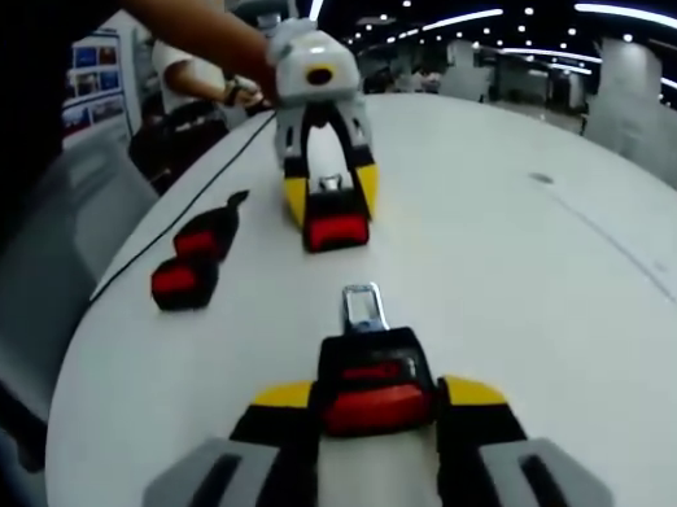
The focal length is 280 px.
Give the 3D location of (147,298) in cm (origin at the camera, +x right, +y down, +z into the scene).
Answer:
(-17.9, 3.9, 20.6)

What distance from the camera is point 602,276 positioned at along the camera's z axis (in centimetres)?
14.4

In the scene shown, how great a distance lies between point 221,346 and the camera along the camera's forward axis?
15.5cm

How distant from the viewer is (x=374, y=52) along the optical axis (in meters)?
4.99

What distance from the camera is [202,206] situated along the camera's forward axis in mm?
350

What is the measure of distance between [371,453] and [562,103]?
6.35 m

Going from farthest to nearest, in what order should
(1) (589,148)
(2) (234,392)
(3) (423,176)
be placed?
(1) (589,148), (3) (423,176), (2) (234,392)

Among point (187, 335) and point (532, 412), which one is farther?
point (187, 335)

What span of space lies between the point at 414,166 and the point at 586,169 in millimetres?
361

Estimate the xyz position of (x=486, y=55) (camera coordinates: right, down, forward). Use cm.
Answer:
(308.6, -446.1, 417.3)

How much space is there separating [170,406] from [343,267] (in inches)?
6.07

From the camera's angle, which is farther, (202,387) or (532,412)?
(202,387)

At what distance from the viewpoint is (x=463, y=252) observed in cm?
19.6

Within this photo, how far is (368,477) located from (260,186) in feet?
1.19

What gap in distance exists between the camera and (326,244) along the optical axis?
0.22 m

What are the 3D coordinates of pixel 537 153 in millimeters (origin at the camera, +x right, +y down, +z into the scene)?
(376, -199, 398)

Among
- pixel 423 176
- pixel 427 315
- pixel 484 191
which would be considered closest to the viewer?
pixel 427 315

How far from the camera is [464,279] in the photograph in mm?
173

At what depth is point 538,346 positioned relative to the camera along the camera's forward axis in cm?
11.8

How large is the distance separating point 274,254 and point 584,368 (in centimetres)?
24.0

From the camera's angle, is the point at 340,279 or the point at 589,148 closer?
the point at 340,279

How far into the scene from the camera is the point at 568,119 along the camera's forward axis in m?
3.39

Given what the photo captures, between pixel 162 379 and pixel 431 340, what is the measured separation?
0.559 feet
